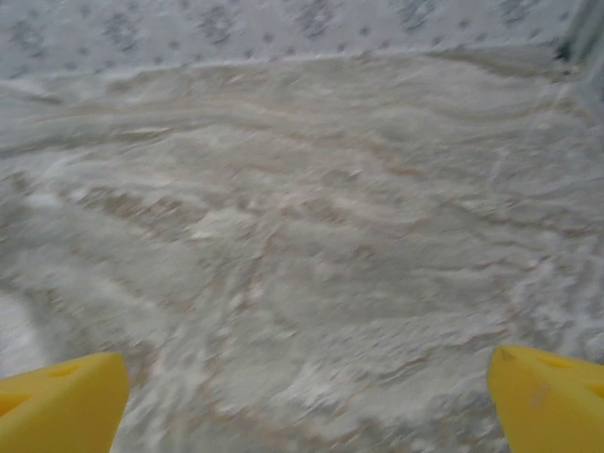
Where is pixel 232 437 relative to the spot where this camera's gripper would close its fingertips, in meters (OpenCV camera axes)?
(-0.044, 0.092, 0.127)

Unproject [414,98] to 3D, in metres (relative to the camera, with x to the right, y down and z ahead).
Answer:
(0.117, -0.134, 0.384)

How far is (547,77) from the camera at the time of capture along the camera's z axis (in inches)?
15.32

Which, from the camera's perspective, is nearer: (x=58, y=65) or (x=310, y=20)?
(x=310, y=20)

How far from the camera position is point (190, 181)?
1.115 feet

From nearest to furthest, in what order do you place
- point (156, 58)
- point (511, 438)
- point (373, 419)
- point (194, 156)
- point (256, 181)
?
point (511, 438), point (373, 419), point (256, 181), point (194, 156), point (156, 58)

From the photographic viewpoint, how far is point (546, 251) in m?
0.276

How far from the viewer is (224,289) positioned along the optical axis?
0.276 metres

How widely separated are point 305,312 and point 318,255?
4.8cm

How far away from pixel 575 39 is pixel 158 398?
565 millimetres

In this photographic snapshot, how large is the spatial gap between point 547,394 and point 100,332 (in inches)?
10.88

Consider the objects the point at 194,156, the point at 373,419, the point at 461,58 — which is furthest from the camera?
the point at 461,58

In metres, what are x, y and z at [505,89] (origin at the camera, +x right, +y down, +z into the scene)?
(0.212, -0.145, 0.384)

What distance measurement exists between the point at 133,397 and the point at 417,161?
290 millimetres

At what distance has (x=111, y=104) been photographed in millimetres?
415

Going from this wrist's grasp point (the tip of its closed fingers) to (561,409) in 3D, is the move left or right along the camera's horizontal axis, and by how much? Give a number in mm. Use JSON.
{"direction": "right", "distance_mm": 48}

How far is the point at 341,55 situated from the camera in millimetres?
460

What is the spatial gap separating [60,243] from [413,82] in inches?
14.93

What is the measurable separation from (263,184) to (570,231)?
25.1 cm

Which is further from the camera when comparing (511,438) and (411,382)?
(411,382)

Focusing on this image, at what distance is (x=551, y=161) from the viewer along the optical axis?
32.4 centimetres

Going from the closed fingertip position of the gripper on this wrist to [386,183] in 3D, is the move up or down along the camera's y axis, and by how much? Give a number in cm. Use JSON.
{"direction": "up", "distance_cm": 7.3}

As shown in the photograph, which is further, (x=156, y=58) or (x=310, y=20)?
(x=156, y=58)

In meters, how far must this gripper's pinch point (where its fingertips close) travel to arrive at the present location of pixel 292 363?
0.159

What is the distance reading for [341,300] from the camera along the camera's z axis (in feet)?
0.870

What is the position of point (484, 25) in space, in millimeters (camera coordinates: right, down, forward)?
(215, -239, 433)

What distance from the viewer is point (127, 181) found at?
345mm
